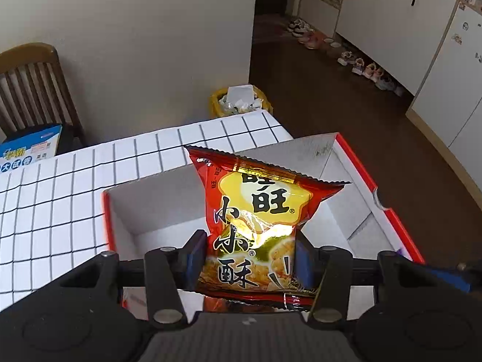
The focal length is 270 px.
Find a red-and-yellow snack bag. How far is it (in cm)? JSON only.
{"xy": [258, 203], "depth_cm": 14.2}
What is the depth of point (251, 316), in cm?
6.1
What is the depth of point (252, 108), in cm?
118.1
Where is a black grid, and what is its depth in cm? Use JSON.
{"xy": [25, 208], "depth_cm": 33.1}
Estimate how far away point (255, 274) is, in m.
0.130
